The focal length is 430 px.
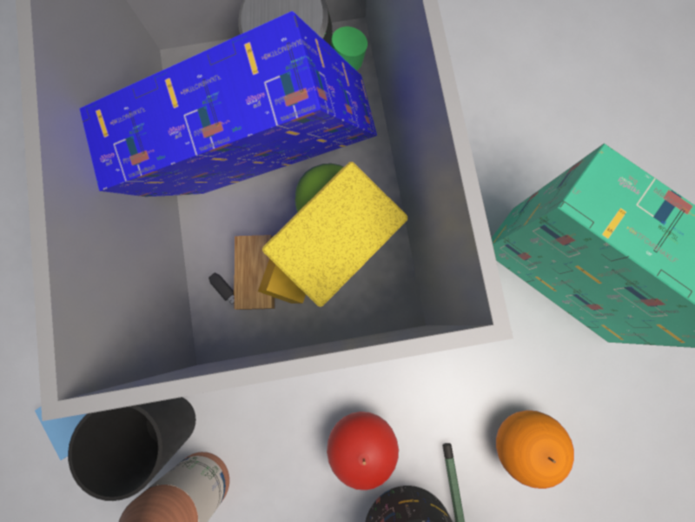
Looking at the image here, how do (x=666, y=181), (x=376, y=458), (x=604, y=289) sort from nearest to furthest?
(x=604, y=289) < (x=376, y=458) < (x=666, y=181)

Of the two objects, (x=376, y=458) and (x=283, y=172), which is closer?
(x=376, y=458)

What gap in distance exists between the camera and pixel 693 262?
29.2cm

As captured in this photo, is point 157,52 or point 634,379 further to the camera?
point 157,52

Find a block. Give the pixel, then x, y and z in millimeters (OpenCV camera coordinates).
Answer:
(250, 272), at (-99, 12, 445)

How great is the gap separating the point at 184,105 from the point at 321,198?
0.392ft

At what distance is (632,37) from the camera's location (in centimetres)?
50.6

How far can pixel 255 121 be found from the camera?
272mm

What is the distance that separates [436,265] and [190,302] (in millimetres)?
264

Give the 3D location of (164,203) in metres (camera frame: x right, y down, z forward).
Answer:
(-0.184, -0.058, 0.437)

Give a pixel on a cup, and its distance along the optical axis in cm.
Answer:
(128, 446), 40.3 cm

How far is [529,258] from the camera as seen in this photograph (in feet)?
1.327

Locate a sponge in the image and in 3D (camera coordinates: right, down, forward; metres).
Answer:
[334, 234], at (-0.010, -0.021, 0.349)

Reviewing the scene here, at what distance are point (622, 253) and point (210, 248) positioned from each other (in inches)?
14.84

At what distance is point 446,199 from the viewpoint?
294 mm

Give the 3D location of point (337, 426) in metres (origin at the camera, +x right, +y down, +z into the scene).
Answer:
(-0.009, 0.155, 0.405)

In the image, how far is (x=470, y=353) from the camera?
1.488ft

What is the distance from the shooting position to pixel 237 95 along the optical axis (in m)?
0.273

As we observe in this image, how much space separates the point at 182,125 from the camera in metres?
0.287

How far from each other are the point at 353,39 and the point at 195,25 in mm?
184

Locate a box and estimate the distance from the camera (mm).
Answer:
(608,250), 303 mm
